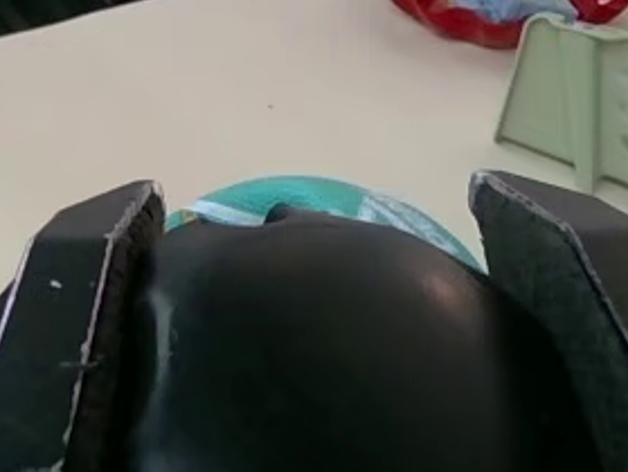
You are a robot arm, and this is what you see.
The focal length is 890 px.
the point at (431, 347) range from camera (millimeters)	72
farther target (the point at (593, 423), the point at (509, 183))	point at (509, 183)
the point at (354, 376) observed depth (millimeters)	69
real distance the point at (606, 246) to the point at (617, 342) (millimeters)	10
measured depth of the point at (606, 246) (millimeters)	74
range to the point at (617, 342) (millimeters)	67
